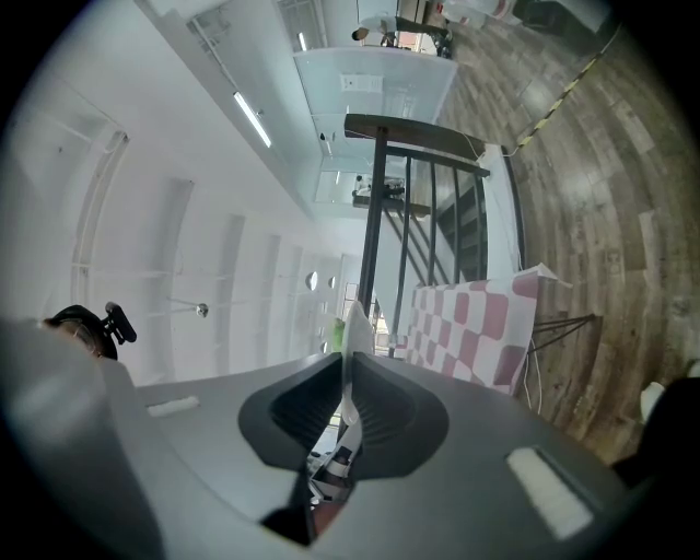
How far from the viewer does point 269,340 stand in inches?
178.38

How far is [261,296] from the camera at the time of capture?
419.8 cm

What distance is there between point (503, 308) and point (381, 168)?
1.11 m

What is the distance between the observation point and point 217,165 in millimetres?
1477

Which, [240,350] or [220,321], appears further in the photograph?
[240,350]

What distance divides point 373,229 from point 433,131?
3.351ft

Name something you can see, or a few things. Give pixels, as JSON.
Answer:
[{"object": "plate", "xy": [352, 329]}]

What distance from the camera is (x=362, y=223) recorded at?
11.970ft

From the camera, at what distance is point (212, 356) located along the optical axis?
2.70m

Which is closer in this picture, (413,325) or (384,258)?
(413,325)

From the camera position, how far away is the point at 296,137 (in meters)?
3.07

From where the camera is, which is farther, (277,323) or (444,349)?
(277,323)

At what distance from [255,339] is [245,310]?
964 mm

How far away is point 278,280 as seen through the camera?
191.26 inches

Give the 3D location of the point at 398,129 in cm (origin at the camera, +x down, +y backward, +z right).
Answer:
(-114.9, -102.8, 37.5)

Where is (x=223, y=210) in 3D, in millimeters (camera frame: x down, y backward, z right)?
(-1336, -2790, -2618)

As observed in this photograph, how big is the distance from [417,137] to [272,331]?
546.7 centimetres

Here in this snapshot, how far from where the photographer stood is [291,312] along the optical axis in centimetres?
559.8
